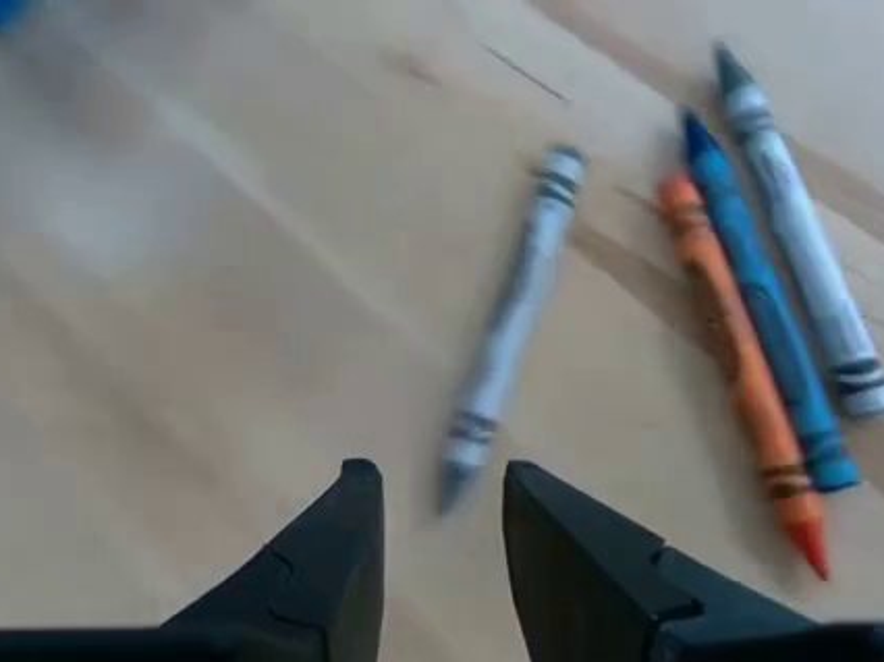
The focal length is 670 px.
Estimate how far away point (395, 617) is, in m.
0.158
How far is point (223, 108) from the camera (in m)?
0.194
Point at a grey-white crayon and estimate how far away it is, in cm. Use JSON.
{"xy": [847, 353], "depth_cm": 13.9}
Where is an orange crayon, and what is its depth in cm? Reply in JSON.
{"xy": [733, 339], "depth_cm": 14.6}
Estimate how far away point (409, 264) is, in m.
0.173
